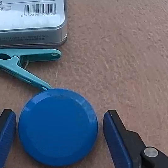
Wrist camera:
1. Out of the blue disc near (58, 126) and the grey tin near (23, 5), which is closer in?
Going with the blue disc.
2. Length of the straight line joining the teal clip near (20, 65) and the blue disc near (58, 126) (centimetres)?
Roughly 5.3 centimetres in a straight line.
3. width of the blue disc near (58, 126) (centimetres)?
My estimate is 5.0 centimetres.
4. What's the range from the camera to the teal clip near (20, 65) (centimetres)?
It's roughly 13.9 centimetres from the lens.
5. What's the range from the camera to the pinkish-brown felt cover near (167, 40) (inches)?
6.1 inches or so.
